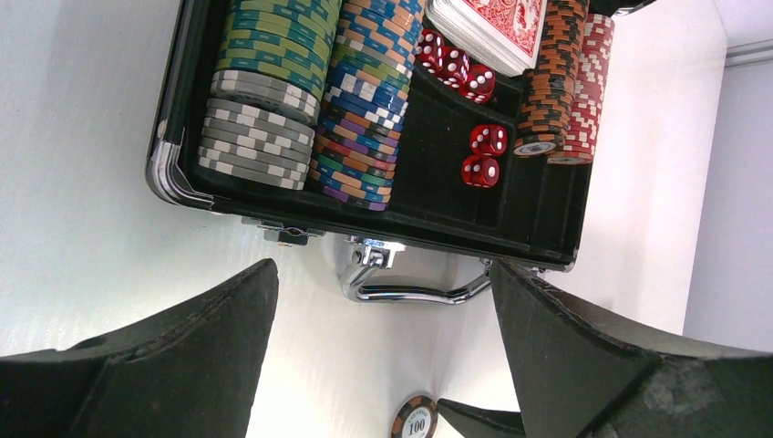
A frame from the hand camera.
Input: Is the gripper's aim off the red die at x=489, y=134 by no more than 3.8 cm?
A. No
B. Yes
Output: A
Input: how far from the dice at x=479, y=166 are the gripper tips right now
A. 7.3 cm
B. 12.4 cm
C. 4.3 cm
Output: B
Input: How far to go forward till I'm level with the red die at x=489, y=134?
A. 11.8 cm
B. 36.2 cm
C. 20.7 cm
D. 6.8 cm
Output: A
